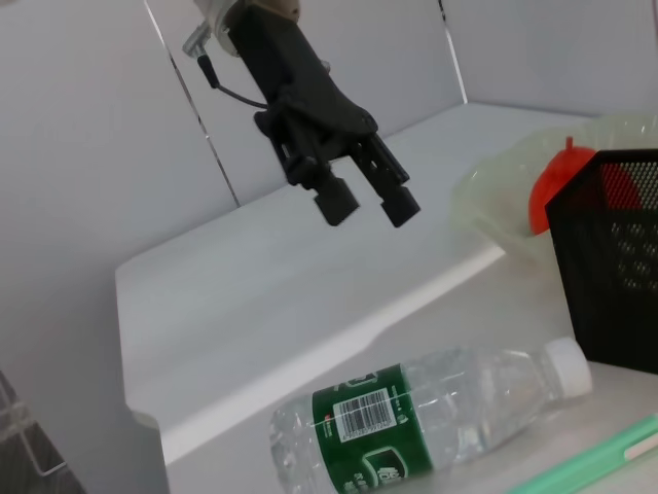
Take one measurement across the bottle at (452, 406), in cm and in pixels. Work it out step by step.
Real size ≈ 17.8 cm
Opposite edges: (274, 464), (586, 363)
Size in pixels = √((586 - 274)² + (464 - 363)²) = 328 px
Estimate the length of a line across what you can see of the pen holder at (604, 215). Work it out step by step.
Real size ≈ 13.1 cm
Opposite edges: (602, 151), (602, 362)
Size in pixels = 362 - 151 = 211 px
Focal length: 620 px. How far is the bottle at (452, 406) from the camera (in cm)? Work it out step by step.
Distance from the camera = focal length · real size / size in pixels = 620 · 17.8 / 328 = 33.6 cm
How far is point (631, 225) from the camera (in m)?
0.326
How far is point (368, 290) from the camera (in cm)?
57.5
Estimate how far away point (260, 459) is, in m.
0.421
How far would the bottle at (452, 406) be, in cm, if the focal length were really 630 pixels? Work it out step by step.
Distance from the camera = focal length · real size / size in pixels = 630 · 17.8 / 328 = 34.2 cm
